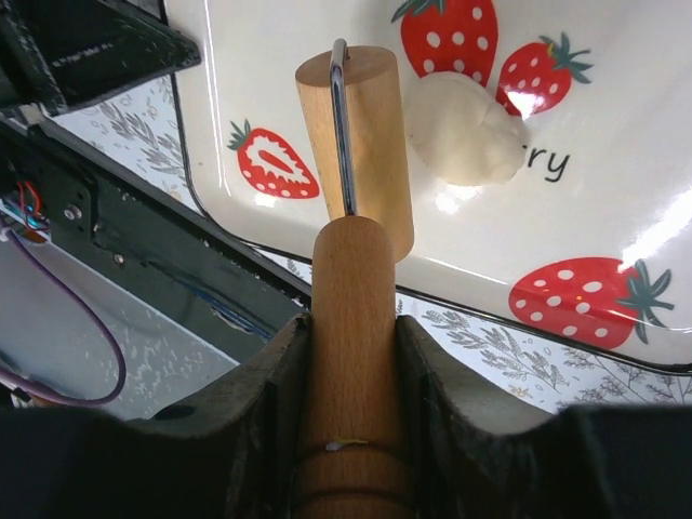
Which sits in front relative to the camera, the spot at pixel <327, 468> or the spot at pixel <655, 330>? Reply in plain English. It's the spot at pixel <327, 468>.
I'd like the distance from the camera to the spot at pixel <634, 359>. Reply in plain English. It's roughly 0.273 metres from the lens.
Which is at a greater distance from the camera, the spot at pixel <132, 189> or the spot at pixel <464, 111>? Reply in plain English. The spot at pixel <132, 189> is further.
